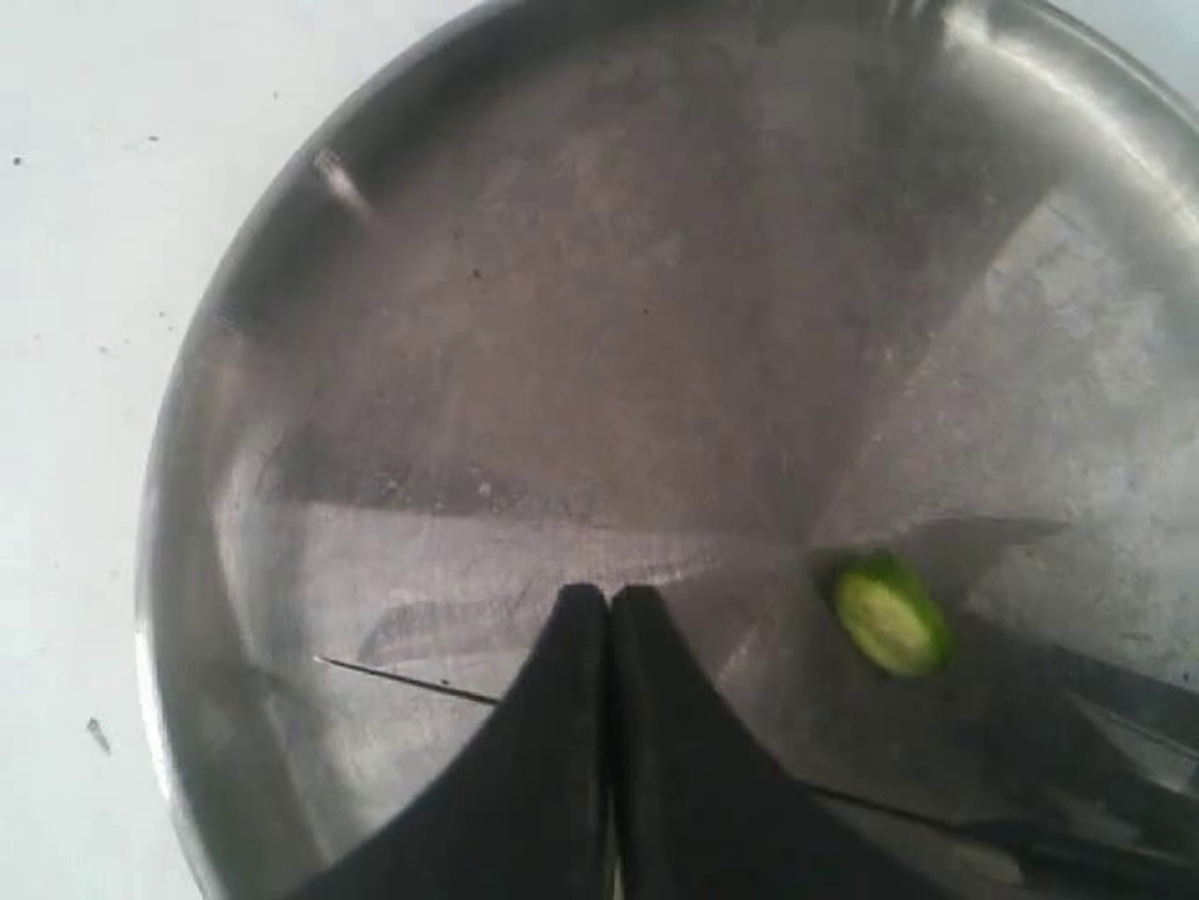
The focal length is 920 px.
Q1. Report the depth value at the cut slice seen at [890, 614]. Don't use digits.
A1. nineteen centimetres

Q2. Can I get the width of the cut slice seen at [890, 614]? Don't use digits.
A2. two centimetres

